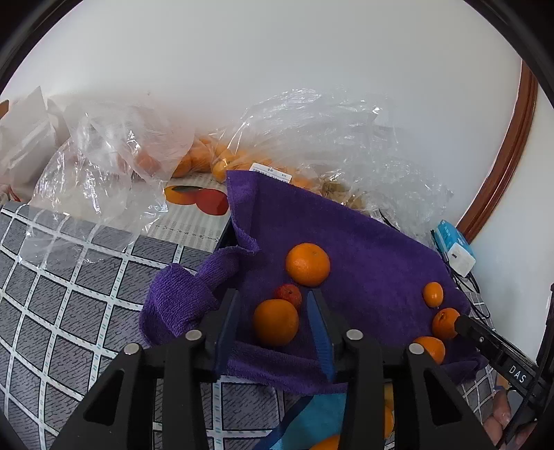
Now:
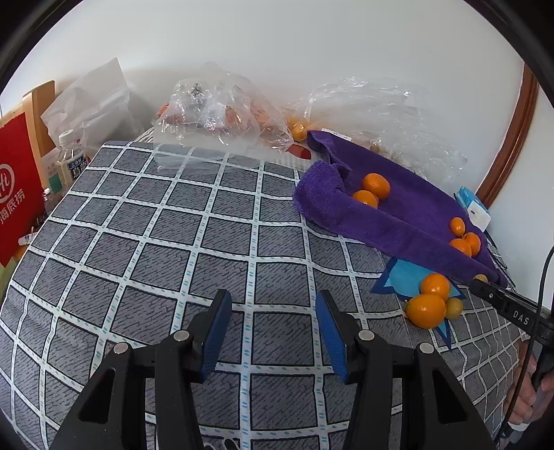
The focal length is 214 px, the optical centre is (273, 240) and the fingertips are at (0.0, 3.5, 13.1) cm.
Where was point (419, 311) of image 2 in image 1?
out of view
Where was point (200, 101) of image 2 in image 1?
[98, 141]
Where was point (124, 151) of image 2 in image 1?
[12, 221]
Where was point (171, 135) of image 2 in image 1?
[49, 200]
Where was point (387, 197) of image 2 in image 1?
[324, 280]
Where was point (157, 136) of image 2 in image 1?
[37, 202]
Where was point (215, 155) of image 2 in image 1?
[82, 231]
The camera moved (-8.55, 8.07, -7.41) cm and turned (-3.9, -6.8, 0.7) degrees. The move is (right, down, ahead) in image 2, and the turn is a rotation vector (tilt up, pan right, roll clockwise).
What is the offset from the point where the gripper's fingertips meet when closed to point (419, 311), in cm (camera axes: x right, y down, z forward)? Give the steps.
Same point in image 1: out of view, so can't triangulate
Depth: about 13.8 cm
Right of the camera: about 12.0 cm
Down from the camera: about 5.9 cm
Offset = (right, down, depth) - fingertips = (12.0, 5.9, 13.8) - (0.0, 3.5, 13.1) = (12.0, 2.4, 0.7) cm
Would the fingertips close on that exact spot? no
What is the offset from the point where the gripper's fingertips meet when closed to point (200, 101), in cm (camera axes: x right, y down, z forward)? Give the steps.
Same point in image 1: (98, 141)
Lens distortion: too large to triangulate
Depth: about 23.6 cm
Right of the camera: about -10.0 cm
Down from the camera: about -19.0 cm
Offset = (right, down, depth) - fingertips = (-10.0, -19.0, 23.6) - (0.0, 3.5, 13.1) = (-10.0, -22.5, 10.5) cm
Would the fingertips close on that exact spot? no
